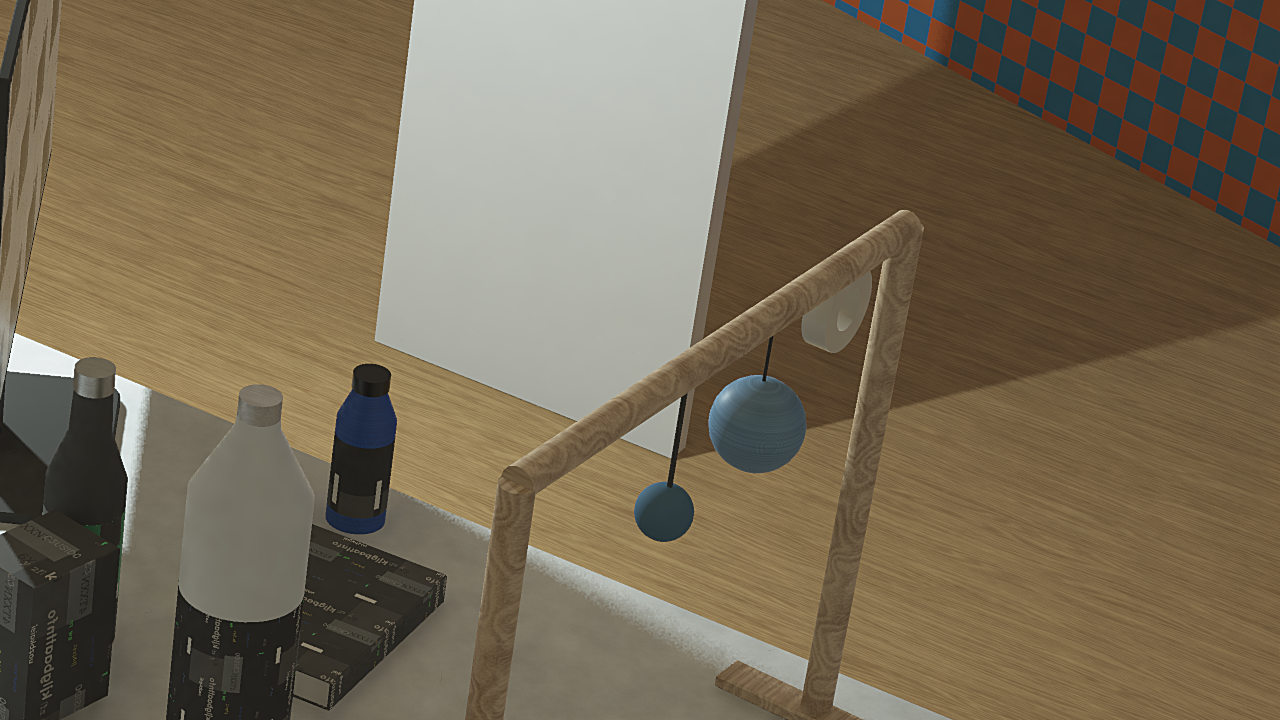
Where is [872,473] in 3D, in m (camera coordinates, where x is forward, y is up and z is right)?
(2.897, -0.082, 0.169)

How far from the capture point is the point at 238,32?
5565 mm

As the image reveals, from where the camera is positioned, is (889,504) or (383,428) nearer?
(383,428)

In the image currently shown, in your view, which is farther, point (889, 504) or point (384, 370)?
point (889, 504)

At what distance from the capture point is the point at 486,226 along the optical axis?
4707 mm

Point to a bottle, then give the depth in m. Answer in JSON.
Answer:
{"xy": [242, 572], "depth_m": 2.730}

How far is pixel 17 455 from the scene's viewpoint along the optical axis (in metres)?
3.173

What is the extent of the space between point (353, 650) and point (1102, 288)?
2.435 meters

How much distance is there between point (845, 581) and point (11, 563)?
60.8 cm

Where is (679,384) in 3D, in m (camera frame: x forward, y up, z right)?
(2.557, -0.016, 0.025)

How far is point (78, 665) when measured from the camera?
2876mm

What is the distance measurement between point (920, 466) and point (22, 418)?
176.6 cm

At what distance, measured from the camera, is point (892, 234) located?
277.2 centimetres

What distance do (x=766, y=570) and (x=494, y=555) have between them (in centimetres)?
209.3

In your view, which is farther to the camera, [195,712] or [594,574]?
[594,574]

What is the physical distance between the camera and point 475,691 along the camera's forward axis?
250.0 cm

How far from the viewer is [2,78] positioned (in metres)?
2.742

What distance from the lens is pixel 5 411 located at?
3228mm
